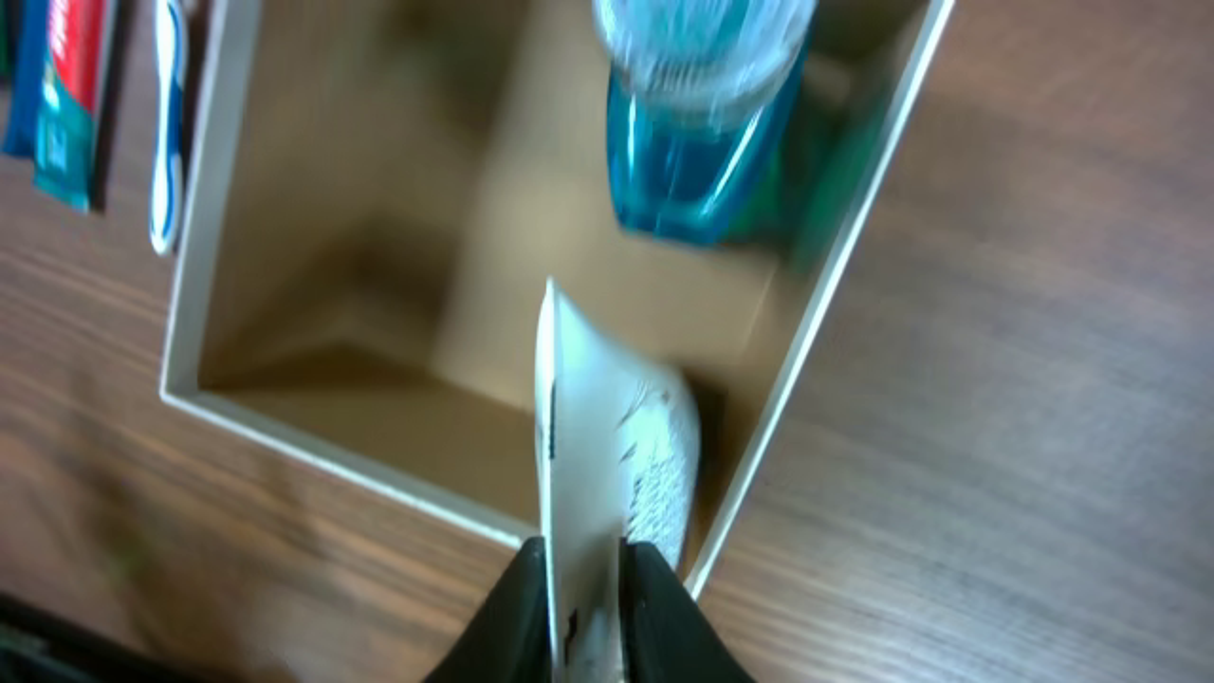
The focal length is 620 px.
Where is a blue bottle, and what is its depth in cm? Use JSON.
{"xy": [693, 124], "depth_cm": 14.2}
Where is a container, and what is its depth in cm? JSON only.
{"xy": [399, 190], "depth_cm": 27.9}
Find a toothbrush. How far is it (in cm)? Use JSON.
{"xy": [175, 183], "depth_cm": 29.1}
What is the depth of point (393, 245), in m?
0.284
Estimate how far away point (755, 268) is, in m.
0.259
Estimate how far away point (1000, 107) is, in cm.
23.3
